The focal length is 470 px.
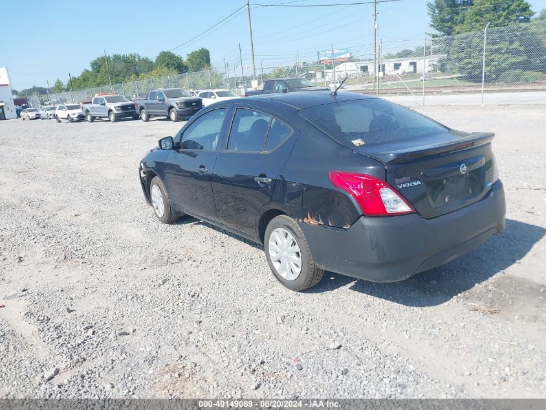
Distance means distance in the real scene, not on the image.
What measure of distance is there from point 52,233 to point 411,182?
5.11 metres

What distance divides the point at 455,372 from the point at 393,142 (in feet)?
6.04

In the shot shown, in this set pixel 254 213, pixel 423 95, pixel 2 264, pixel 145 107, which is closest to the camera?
pixel 254 213

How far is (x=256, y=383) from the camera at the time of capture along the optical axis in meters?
3.04

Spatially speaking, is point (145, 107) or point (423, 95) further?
point (145, 107)

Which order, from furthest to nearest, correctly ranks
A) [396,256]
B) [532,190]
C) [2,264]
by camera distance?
[532,190]
[2,264]
[396,256]

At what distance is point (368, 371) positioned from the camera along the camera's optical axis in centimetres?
307

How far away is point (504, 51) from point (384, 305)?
20.8 m

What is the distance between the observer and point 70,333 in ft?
12.5

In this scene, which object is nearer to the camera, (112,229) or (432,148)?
(432,148)

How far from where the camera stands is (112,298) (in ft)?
14.4

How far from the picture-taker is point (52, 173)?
1167 cm

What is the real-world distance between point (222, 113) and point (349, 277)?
222 cm

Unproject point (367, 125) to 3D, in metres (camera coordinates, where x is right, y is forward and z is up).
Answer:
(0.84, 4.19, 0.70)

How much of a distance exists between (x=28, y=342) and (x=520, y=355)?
3594mm

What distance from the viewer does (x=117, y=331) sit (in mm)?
3780

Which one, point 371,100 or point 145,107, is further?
point 145,107

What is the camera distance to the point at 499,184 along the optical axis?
417 cm

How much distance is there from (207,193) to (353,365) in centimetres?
262

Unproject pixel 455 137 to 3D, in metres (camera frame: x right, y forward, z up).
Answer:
(1.57, 4.06, 0.58)

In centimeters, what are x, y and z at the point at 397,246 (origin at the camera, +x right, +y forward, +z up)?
(90, 339, -30)

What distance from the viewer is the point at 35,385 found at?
3.16 metres

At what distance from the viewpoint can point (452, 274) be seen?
4263mm
